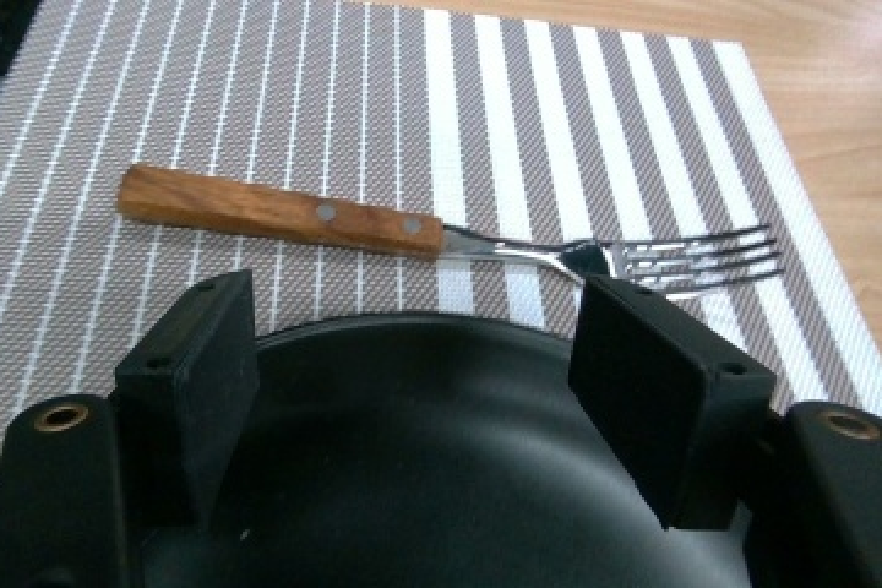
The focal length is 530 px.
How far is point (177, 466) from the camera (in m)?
0.072
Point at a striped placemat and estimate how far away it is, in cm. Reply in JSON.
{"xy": [33, 282], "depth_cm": 15.7}
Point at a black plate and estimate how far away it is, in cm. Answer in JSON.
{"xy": [400, 466], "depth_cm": 13.5}
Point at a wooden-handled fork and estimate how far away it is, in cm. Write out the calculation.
Pixel: (437, 233)
Endpoints: (117, 202), (780, 268)
Span in pixels = √((780 - 117)² + (268 - 202)²) = 666 px
Real span ≈ 22.5 cm
Distance from the camera = focal length × real span / span in pixels = 530 × 22.5 / 666 = 17.9 cm
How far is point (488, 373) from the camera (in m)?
0.138
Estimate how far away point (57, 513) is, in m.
0.053
